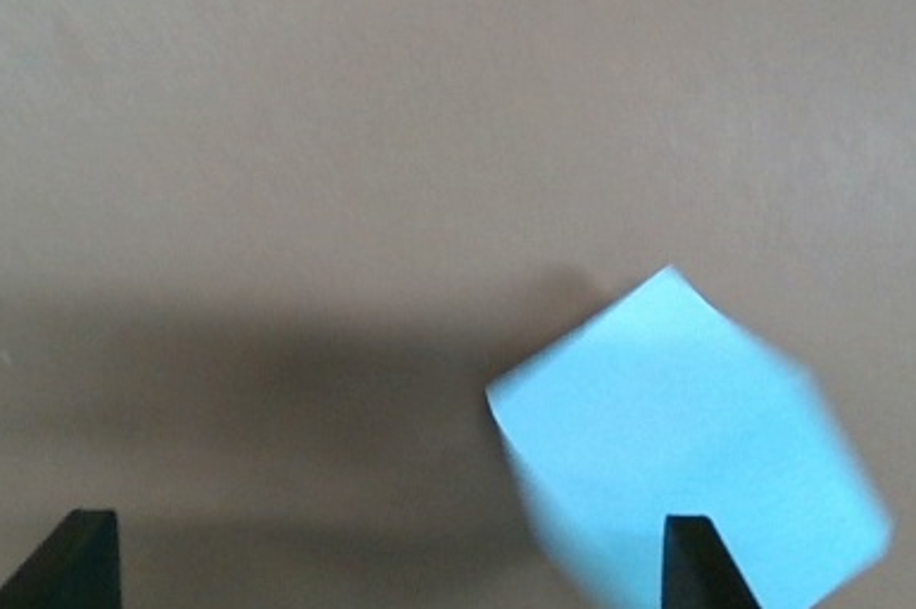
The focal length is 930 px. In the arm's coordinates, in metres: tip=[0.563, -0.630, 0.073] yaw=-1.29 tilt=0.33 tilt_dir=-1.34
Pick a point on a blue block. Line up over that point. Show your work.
Blue block: at (681, 465)
Going straight down, the gripper lands at: (319, 404)
Offset right in the image ≈ 0.081 m
Offset up in the image ≈ -0.014 m
Image right, in the arm's axes = (cos(yaw), sin(yaw)) = (cos(-1.29), sin(-1.29)) = (0.277, -0.961)
Image up, in the arm's axes = (-sin(yaw), cos(yaw)) = (0.961, 0.277)
Move = offset right * image right + offset up * image up = 0.081 * (0.277, -0.961) + (-0.014) * (0.961, 0.277) = (0.009, -0.082) m
Goal = tip + move = (0.563, -0.630) + (0.009, -0.082) = (0.572, -0.712) m
Distance to move = sqrt(0.009^2 + (-0.082)^2) = 0.082 m
Lined up to begin with (within 0.02 m)? 0.082 >= 0.02, so no
